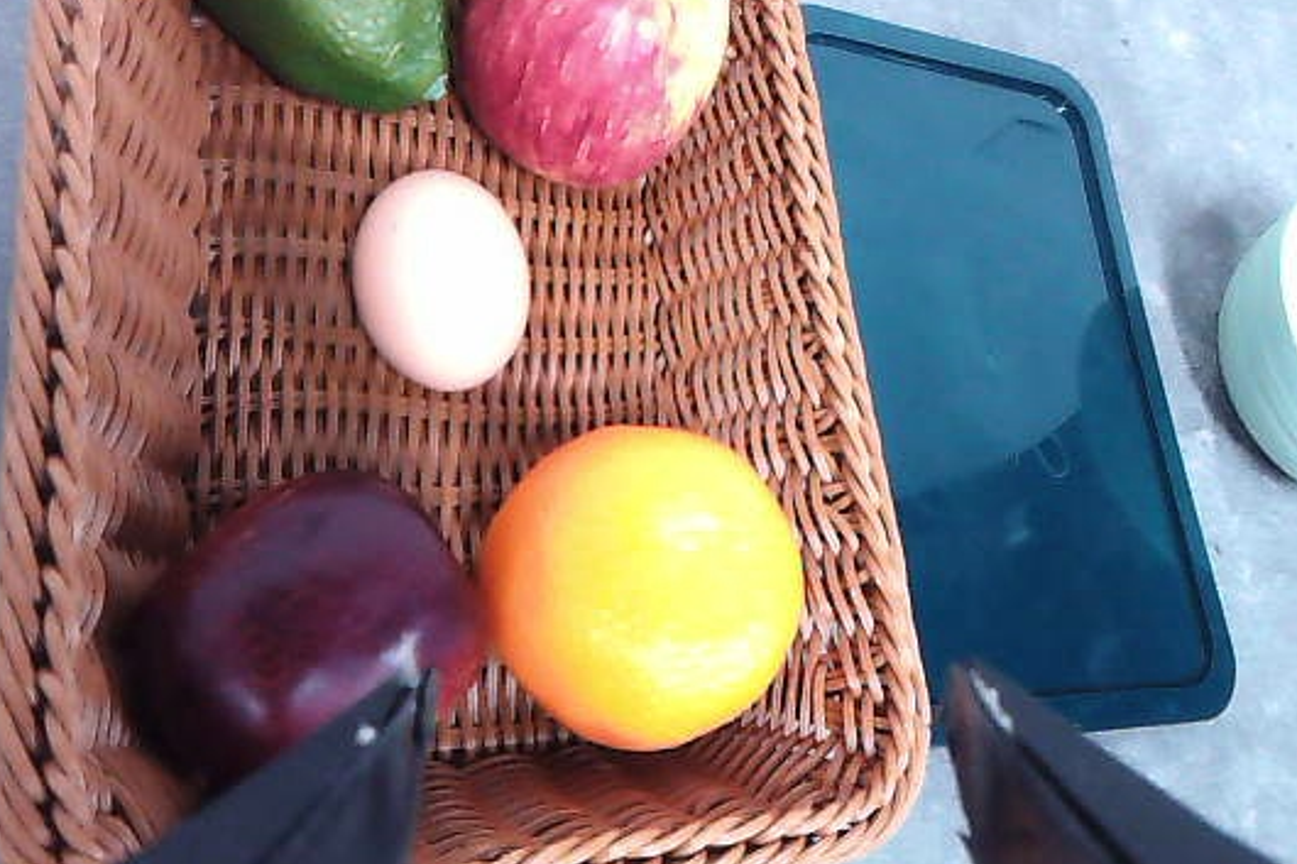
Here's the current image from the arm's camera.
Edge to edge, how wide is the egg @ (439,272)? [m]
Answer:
0.042 m.
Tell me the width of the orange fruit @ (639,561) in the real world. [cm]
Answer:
7.1 cm.
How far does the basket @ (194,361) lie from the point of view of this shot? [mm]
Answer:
272 mm.
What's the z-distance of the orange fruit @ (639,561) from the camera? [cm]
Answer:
24.4 cm.
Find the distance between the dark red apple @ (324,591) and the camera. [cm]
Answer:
21.3 cm.
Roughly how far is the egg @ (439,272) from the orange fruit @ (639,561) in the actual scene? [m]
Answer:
0.088 m.
